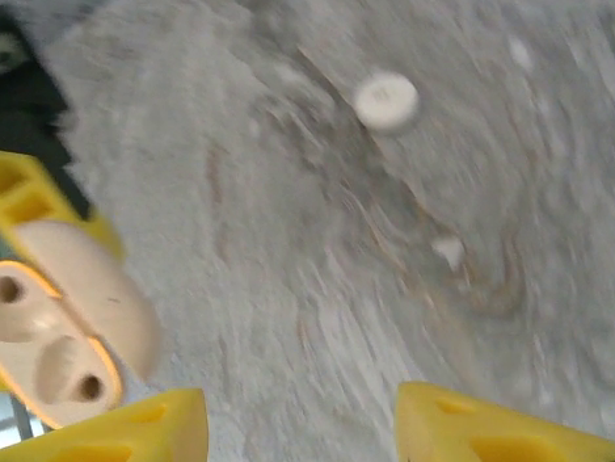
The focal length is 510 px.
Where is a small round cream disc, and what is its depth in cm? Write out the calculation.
Pixel: (388, 96)
Edges: (354, 102), (417, 102)
Span in the image = 417 - 354 = 63 px
Real span ≈ 4.9 cm
Depth = focal length * real span / span in the image = 510 * 4.9 / 63 = 39.7 cm
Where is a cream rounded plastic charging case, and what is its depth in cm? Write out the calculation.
Pixel: (41, 320)
Edges: (2, 261), (121, 386)
Span in the image = sqrt((121 - 2)^2 + (386 - 261)^2) = 173 px
Real span ≈ 4.7 cm
Depth = focal length * real span / span in the image = 510 * 4.7 / 173 = 13.9 cm
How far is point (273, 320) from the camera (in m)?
0.352
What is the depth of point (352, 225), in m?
0.371
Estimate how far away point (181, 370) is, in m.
0.355
